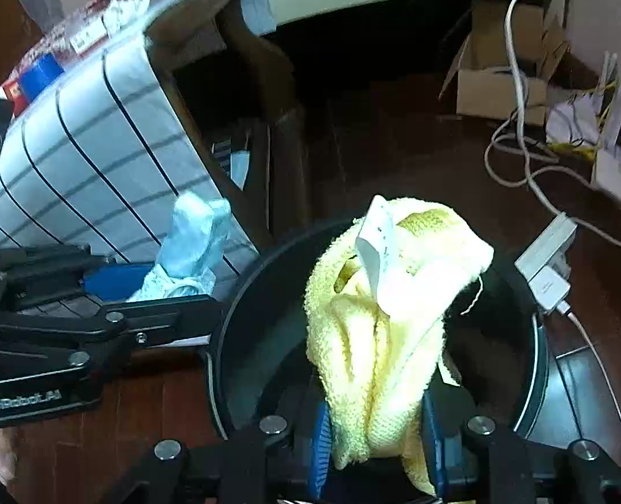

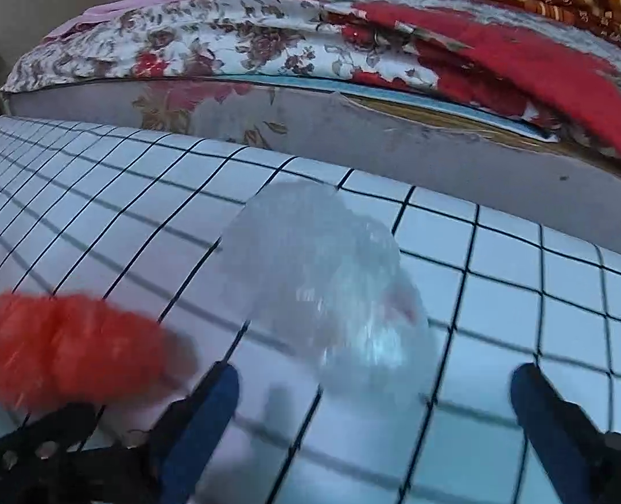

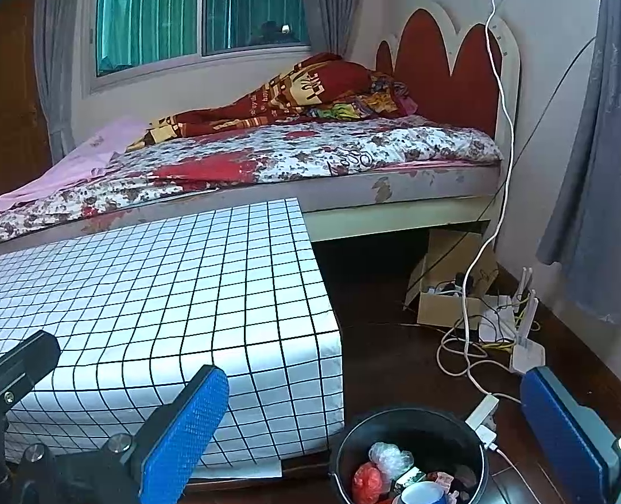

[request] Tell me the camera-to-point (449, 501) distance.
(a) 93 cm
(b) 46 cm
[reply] (b) 46 cm
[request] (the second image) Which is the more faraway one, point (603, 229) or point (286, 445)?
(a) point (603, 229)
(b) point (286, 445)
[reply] (a) point (603, 229)
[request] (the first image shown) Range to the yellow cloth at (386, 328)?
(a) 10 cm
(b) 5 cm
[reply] (a) 10 cm
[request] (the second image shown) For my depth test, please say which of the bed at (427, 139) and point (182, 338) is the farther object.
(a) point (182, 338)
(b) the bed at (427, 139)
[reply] (b) the bed at (427, 139)
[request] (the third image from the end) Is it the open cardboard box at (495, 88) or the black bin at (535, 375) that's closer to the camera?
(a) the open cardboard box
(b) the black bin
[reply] (b) the black bin
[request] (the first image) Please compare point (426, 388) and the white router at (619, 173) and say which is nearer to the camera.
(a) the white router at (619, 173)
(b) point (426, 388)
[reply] (b) point (426, 388)
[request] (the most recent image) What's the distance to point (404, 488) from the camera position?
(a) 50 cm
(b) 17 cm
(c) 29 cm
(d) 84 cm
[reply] (a) 50 cm
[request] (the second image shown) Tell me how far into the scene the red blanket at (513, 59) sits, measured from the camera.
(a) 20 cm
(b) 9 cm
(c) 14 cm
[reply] (a) 20 cm
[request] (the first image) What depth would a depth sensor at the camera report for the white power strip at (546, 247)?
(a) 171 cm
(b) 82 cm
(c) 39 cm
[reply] (c) 39 cm
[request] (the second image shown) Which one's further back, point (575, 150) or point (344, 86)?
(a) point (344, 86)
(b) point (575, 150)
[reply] (a) point (344, 86)
